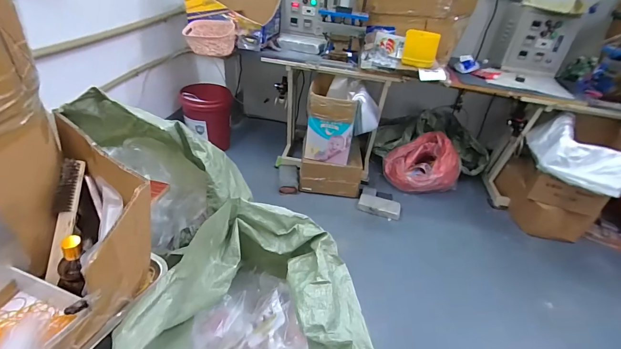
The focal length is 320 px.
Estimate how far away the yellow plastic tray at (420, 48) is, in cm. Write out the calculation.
Endpoints: (424, 30), (417, 67)
Actual size ≈ 17.1 cm
Size in the image = √((424 - 417)² + (67 - 30)²) = 38 px
Distance = focal length × actual size / size in the image = 320 × 17.1 / 38 = 144.0 cm
